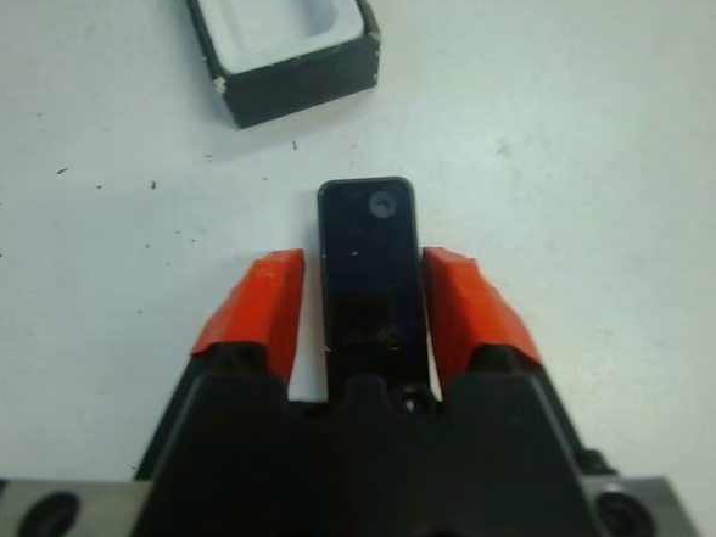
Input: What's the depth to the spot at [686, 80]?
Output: 12.4 cm.
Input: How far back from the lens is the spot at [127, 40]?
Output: 13.0 cm.
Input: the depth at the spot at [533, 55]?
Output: 12.6 cm.
